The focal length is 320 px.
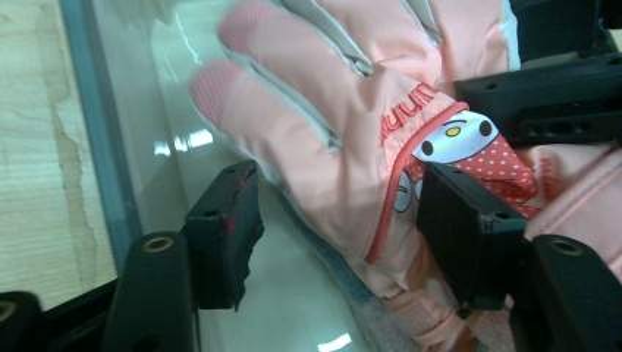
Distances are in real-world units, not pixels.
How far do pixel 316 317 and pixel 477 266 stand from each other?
0.364 feet

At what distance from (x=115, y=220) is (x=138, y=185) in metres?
0.016

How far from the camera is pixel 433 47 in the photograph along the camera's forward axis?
10.6 centimetres

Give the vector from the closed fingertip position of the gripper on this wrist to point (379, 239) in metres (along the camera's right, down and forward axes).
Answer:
(0.012, 0.012, -0.014)

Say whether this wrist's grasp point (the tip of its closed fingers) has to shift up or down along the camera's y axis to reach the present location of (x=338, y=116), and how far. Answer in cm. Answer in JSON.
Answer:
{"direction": "up", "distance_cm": 2.6}

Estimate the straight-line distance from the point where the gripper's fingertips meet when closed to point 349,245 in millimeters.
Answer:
18

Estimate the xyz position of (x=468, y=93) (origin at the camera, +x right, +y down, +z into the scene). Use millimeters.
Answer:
(49, -26, 98)

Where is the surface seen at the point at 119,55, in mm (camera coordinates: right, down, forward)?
(-63, -40, 103)

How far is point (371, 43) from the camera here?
0.100m

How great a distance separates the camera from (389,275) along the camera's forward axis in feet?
0.355

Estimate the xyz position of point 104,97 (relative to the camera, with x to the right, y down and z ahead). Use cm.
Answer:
(-5.4, -2.1, 8.3)

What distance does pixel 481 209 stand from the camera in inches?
2.63

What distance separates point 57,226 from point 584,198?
210 millimetres

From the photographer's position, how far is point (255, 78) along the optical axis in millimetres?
96

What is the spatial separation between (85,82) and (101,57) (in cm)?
1.2

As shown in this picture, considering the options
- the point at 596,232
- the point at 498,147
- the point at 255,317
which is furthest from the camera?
the point at 255,317

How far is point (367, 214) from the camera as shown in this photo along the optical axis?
0.099 m

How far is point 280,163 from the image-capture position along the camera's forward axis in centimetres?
8.9

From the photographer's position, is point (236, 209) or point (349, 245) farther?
point (349, 245)

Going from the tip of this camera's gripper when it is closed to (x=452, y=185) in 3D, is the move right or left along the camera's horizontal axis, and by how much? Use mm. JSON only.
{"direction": "right", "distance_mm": 24}

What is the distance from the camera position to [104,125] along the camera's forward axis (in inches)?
3.12

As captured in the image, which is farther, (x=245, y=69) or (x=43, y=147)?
(x=43, y=147)

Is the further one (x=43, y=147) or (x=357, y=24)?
(x=43, y=147)

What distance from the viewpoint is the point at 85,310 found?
0.061 m

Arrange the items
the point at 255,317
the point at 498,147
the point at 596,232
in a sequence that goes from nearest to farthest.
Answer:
the point at 596,232, the point at 498,147, the point at 255,317

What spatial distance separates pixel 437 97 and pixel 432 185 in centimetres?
2.9

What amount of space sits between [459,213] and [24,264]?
188 mm
